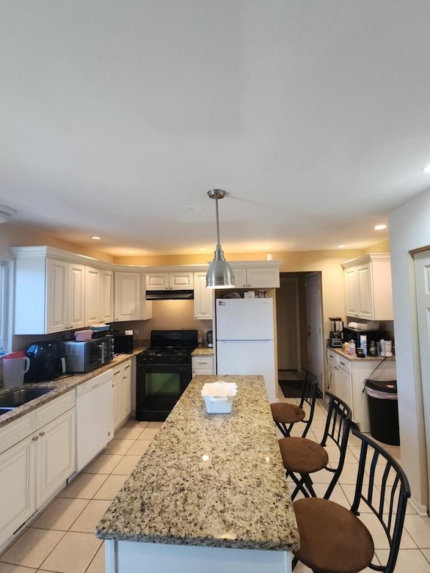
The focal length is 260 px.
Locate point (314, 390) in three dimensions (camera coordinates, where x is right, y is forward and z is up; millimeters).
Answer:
(814, 2131, -850)

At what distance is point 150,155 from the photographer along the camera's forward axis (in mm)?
1432

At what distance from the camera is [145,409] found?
12.1ft

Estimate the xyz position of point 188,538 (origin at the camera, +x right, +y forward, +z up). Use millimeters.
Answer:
(-87, 868, -827)

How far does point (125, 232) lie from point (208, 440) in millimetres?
2372

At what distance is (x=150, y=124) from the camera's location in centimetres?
117

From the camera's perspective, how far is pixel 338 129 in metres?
1.20

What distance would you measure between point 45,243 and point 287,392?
4.32 meters

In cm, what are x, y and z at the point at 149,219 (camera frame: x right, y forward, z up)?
(-62, 254, 64)

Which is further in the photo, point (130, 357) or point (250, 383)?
point (130, 357)

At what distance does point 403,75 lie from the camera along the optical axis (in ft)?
2.96

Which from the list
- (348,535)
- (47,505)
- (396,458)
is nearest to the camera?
(348,535)

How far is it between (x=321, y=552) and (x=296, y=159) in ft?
6.21

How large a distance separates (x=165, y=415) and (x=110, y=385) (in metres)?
1.00

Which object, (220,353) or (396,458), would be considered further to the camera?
(220,353)

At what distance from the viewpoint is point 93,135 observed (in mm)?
1252

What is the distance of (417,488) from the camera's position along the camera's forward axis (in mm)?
2038

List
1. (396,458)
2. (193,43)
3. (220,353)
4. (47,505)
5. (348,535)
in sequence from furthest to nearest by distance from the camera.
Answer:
(220,353) > (396,458) > (47,505) > (348,535) > (193,43)

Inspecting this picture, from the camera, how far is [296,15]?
0.72 metres

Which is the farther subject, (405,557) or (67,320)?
(67,320)

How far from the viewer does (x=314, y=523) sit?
49.6 inches

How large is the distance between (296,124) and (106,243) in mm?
3050

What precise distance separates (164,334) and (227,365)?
1246 millimetres
